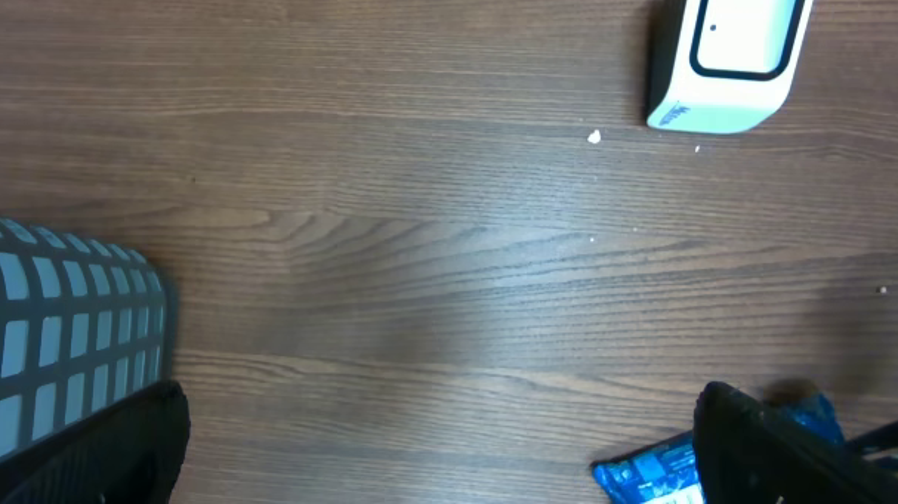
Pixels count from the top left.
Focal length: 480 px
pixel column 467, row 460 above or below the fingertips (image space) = Below.
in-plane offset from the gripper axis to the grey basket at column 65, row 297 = 20 centimeters left and 7 centimeters down.
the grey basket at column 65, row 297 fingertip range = 26 centimeters.
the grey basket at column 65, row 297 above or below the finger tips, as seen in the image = Above.
